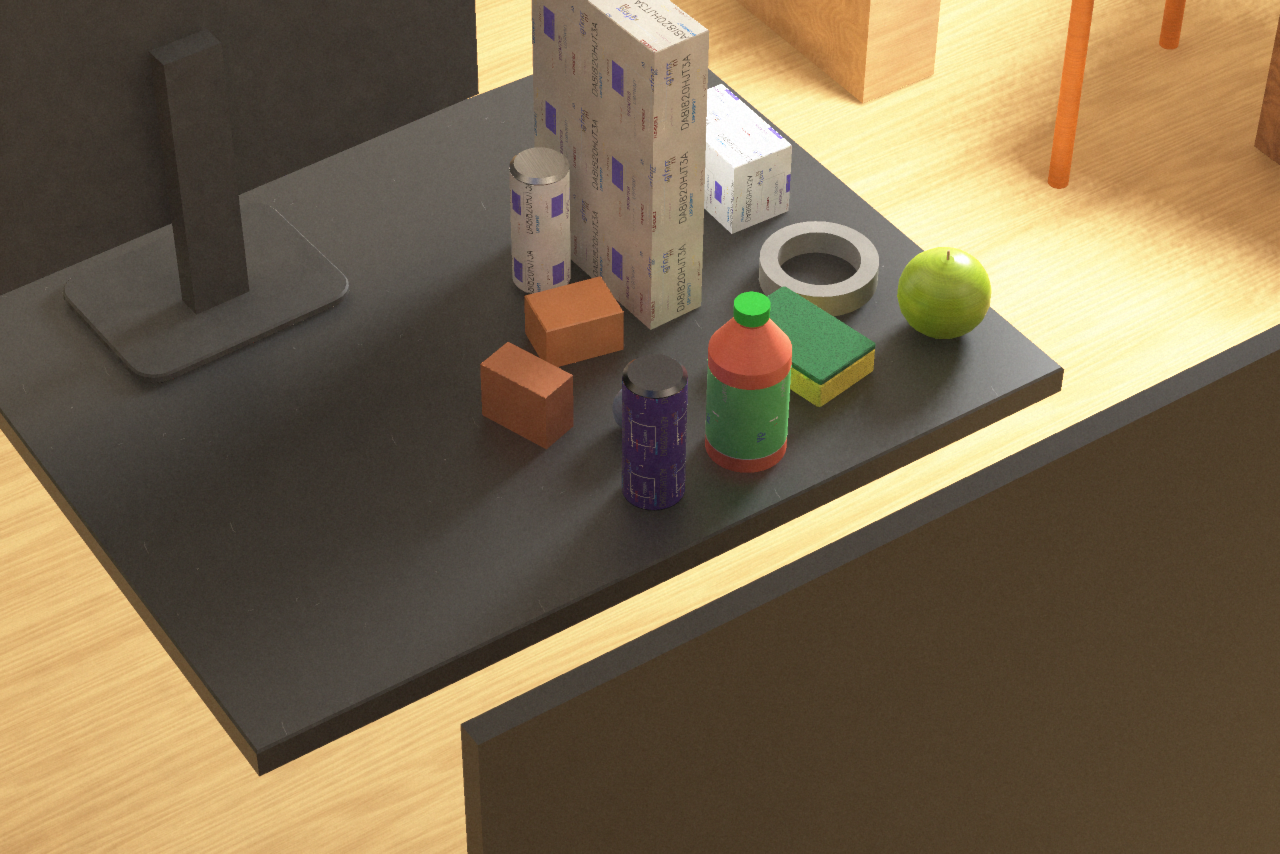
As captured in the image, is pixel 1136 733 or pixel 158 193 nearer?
pixel 1136 733

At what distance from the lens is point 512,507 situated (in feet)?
7.617

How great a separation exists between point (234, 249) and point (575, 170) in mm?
311

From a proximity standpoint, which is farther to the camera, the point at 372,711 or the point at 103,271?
the point at 103,271

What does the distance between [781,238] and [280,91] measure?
474 millimetres

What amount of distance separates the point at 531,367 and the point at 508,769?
722 millimetres

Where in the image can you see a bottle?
[748, 388]

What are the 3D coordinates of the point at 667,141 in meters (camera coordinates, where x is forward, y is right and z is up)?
(2.359, 0.023, 0.242)

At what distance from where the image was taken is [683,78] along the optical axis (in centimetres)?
232.6

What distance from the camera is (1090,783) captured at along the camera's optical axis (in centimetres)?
214.2

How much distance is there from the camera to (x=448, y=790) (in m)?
2.960

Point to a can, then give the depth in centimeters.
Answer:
(654,431), 225.4 centimeters

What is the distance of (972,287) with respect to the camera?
2.437m

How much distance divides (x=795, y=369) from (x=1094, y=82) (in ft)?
5.407

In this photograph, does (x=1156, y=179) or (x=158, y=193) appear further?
(x=1156, y=179)

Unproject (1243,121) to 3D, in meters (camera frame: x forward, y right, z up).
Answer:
(3.853, 0.835, 0.423)

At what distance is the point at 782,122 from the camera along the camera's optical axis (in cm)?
384.3

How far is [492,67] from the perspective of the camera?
3933mm

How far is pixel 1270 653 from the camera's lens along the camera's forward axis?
219.0cm
